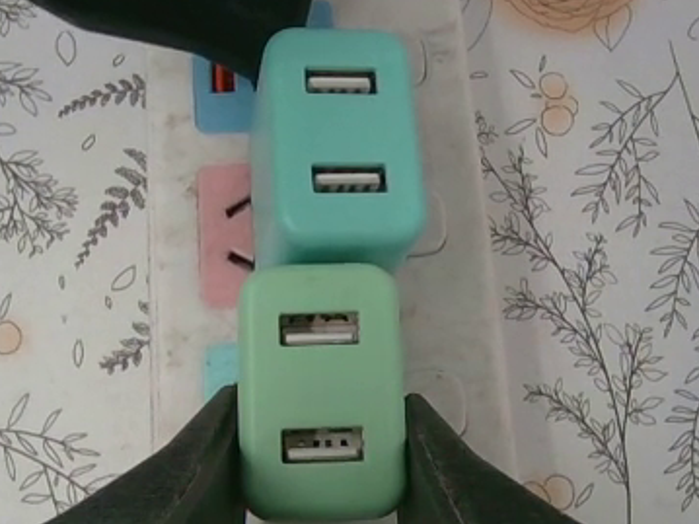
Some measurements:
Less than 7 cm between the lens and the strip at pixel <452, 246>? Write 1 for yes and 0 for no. 0
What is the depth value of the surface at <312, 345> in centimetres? 11.9 cm
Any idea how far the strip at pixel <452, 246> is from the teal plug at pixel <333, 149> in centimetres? 5.8 cm
